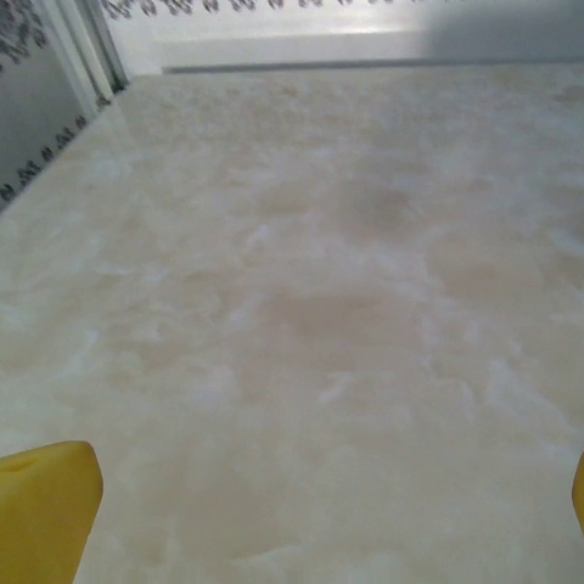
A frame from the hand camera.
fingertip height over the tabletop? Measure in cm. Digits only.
7.0
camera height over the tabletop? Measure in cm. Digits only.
16.1
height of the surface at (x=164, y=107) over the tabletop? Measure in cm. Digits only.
0.0
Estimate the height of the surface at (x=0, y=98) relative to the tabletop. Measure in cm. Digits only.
2.0
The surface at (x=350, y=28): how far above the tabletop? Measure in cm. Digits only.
1.7
